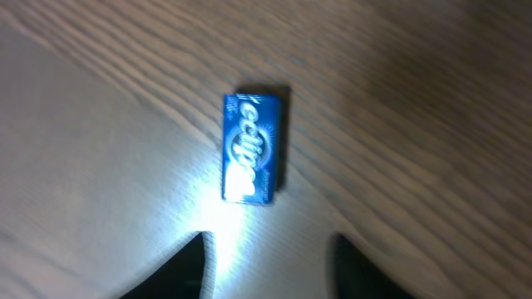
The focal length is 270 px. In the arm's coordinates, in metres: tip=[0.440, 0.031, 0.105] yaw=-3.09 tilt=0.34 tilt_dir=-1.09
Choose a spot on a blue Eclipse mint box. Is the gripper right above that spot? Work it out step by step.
Blue Eclipse mint box: pixel (252, 110)
Where the gripper would land: (288, 171)
Error right in the image ≈ -0.024 m
Error up in the image ≈ 0.046 m
Image right, in the arm's axes = (cos(yaw), sin(yaw)) = (cos(-3.09), sin(-3.09)) = (-0.999, -0.052)
Image up, in the arm's axes = (-sin(yaw), cos(yaw)) = (0.052, -0.999)
Move = error right * image right + error up * image up = -0.024 * (-0.999, -0.052) + 0.046 * (0.052, -0.999) = (0.026, -0.045) m
Goal = tip + move = (0.440, 0.031) + (0.026, -0.045) = (0.466, -0.014) m
Distance to move = sqrt(0.026^2 + (-0.045)^2) = 0.052 m
Lined up (within 0.02 m)? 0.052 >= 0.02, so no
